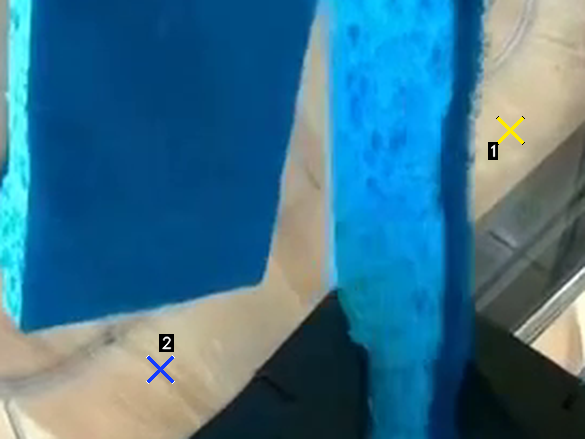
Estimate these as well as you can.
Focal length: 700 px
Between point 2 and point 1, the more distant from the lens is point 1.
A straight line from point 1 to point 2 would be 7 in long.
